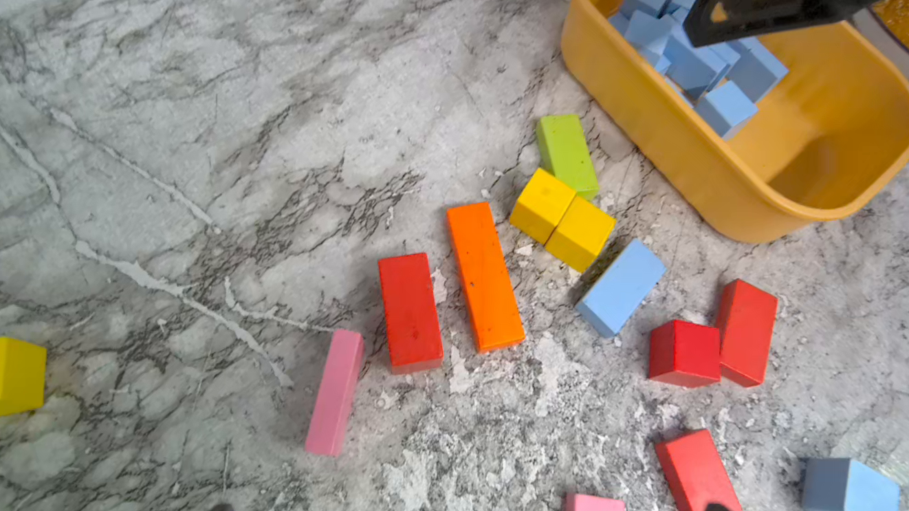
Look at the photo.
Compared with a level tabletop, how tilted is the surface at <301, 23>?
0 deg

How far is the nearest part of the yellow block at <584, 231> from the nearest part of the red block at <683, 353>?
5.4 centimetres

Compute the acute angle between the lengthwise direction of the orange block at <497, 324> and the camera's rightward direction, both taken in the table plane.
76 deg

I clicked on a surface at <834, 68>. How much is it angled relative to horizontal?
83 deg

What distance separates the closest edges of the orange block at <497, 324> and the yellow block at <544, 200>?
1.5 centimetres

